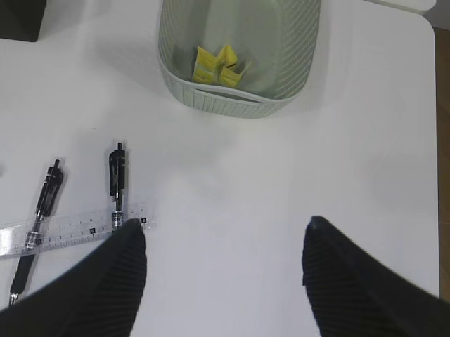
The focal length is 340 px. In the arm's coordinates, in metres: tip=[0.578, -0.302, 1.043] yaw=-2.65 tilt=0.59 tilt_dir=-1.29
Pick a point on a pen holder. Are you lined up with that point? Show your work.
Pen holder: at (21, 15)
Going straight down, the gripper lands at: (185, 215)
Error right in the picture ≈ -0.170 m
Error up in the picture ≈ 0.204 m
Picture right, in the arm's axes = (cos(yaw), sin(yaw)) = (cos(-2.65), sin(-2.65)) = (-0.882, -0.472)
Picture up, in the arm's axes = (-sin(yaw), cos(yaw)) = (0.472, -0.882)
Move = error right × picture right + error up × picture up = -0.170 × (-0.882, -0.472) + 0.204 × (0.472, -0.882) = (0.246, -0.100) m
Target = tip + move = (0.578, -0.302) + (0.246, -0.100) = (0.824, -0.402) m
Length of the move = √(0.246² + (-0.100)²) = 0.266 m
Lined up (within 0.02 m)? 0.266 ≥ 0.02, so no
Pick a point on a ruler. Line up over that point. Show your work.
Ruler: at (69, 231)
Going straight down, the gripper lands at: (185, 215)
Error right in the picture ≈ -0.114 m
Error up in the picture ≈ -0.014 m
Picture right, in the arm's axes = (cos(yaw), sin(yaw)) = (cos(-2.65), sin(-2.65)) = (-0.882, -0.472)
Picture up, in the arm's axes = (-sin(yaw), cos(yaw)) = (0.472, -0.882)
Move = error right × picture right + error up × picture up = -0.114 × (-0.882, -0.472) + (-0.014) × (0.472, -0.882) = (0.094, 0.066) m
Target = tip + move = (0.578, -0.302) + (0.094, 0.066) = (0.672, -0.236) m
Length of the move = √(0.094² + 0.066²) = 0.115 m
Lined up to begin with (within 0.02 m)? 0.115 ≥ 0.02, so no
